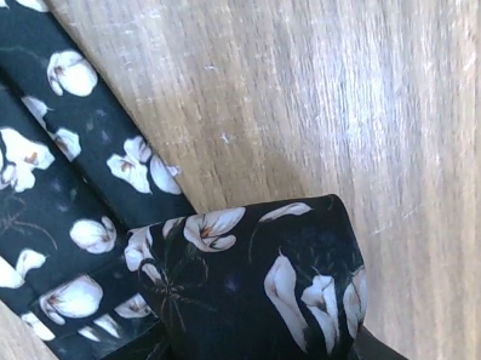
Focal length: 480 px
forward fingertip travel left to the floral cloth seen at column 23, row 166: 2 cm
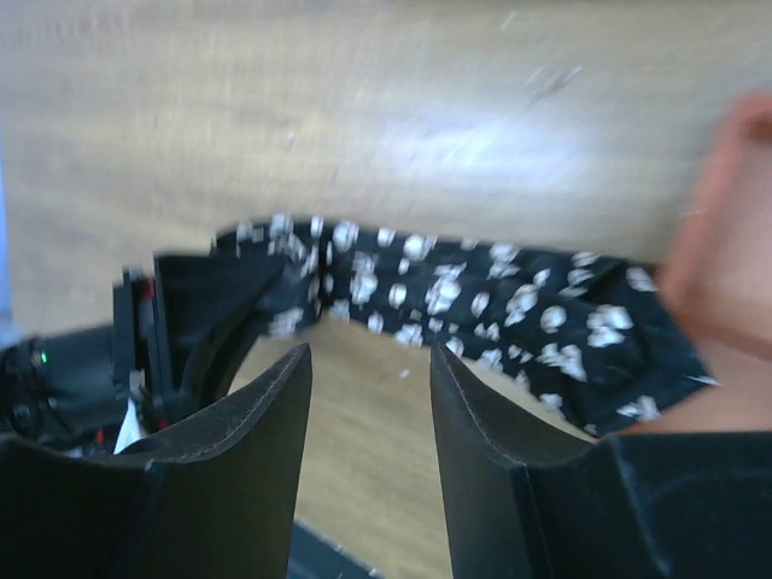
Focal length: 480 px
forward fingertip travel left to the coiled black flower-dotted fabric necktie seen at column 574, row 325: 4 cm
